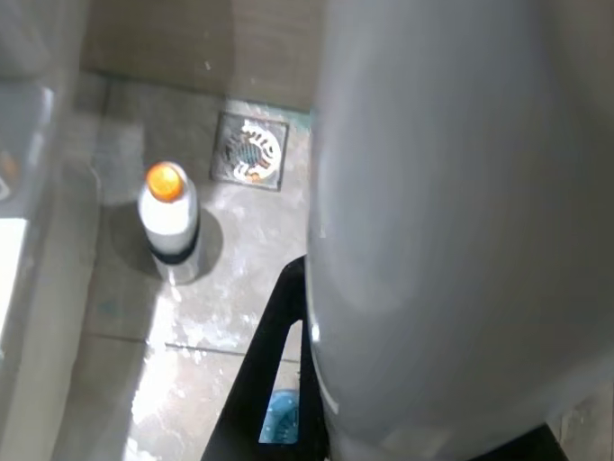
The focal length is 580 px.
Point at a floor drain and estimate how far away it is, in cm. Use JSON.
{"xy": [248, 161], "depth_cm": 86.9}
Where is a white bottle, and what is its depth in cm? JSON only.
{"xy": [167, 200], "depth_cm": 54.6}
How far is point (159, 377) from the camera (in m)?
0.790
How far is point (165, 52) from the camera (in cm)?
78.4
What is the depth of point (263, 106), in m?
0.880
